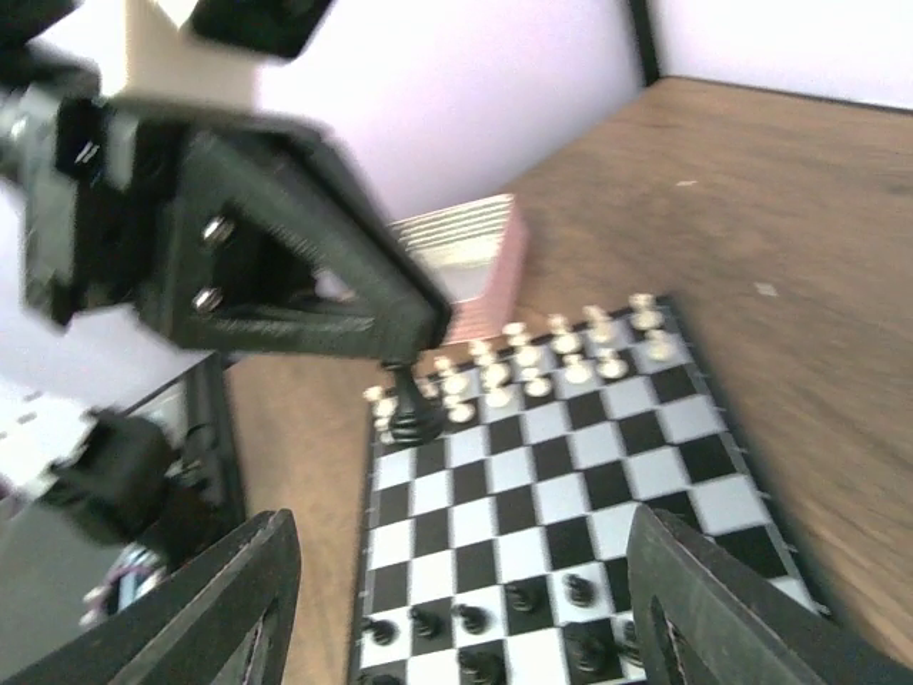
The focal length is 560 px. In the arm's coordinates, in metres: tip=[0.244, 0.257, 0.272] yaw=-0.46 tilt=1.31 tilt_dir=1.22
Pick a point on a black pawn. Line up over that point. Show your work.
Black pawn: pixel (578, 585)
Where the gripper would land: below the image
Gap right in the image ≈ -0.024 m
Gap up in the image ≈ 0.100 m
Image right, in the arm's axes = (cos(yaw), sin(yaw)) = (cos(-0.46), sin(-0.46)) = (0.896, -0.444)
Image up, in the arm's axes = (-sin(yaw), cos(yaw)) = (0.444, 0.896)
Move = gap right × image right + gap up × image up = -0.024 × (0.896, -0.444) + 0.100 × (0.444, 0.896) = (0.023, 0.100) m
New position = tip + move = (0.244, 0.257) + (0.023, 0.100) = (0.267, 0.357) m
Distance to move = √(0.023² + 0.100²) = 0.103 m
Lined up to begin with (within 0.02 m)? 0.103 ≥ 0.02, so no
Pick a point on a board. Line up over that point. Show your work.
Board: pixel (528, 491)
Where the gripper would land: below the image
Gap right in the image ≈ -0.048 m
Gap up in the image ≈ 0.171 m
Image right, in the arm's axes = (cos(yaw), sin(yaw)) = (cos(-0.46), sin(-0.46)) = (0.896, -0.444)
Image up, in the arm's axes = (-sin(yaw), cos(yaw)) = (0.444, 0.896)
Move = gap right × image right + gap up × image up = -0.048 × (0.896, -0.444) + 0.171 × (0.444, 0.896) = (0.033, 0.175) m
New position = tip + move = (0.244, 0.257) + (0.033, 0.175) = (0.277, 0.432) m
Distance to move = √(0.033² + 0.175²) = 0.178 m
Lined up to begin with (within 0.02 m)? 0.178 ≥ 0.02, so no
